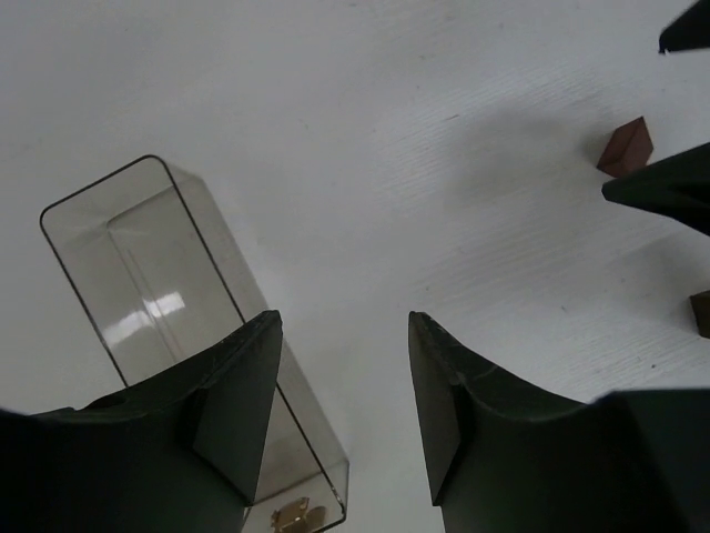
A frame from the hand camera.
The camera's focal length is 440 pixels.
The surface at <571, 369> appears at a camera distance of 0.292 metres.
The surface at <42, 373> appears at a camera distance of 0.297 metres.
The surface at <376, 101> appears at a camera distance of 0.283 metres.
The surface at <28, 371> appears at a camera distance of 0.297 metres.
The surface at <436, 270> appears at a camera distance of 0.289 metres.
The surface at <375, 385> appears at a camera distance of 0.293 metres.
